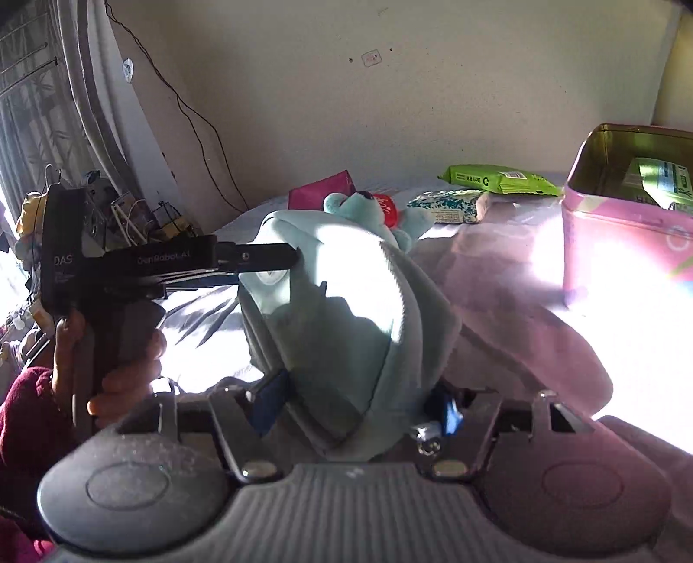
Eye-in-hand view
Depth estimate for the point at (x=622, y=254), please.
About 10.7 cm.
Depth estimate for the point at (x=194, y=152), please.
About 73.7 cm.
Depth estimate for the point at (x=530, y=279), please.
About 19.3 cm.
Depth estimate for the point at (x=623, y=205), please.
About 9.8 cm.
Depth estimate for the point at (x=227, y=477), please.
About 5.3 cm.
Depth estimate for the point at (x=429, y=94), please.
About 39.1 cm.
